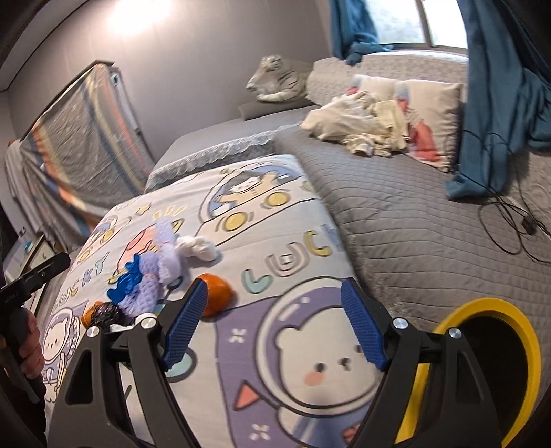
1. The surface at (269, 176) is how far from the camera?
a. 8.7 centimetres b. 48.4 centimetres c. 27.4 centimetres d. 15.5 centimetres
b
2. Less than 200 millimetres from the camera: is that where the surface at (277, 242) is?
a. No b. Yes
a
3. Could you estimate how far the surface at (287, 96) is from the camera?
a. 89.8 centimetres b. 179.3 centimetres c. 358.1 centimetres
b
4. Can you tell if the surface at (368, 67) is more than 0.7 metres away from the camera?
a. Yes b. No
a
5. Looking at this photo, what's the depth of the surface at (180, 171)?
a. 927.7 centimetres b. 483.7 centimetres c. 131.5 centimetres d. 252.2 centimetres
c
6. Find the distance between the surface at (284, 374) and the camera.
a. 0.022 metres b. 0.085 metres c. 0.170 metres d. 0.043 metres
c
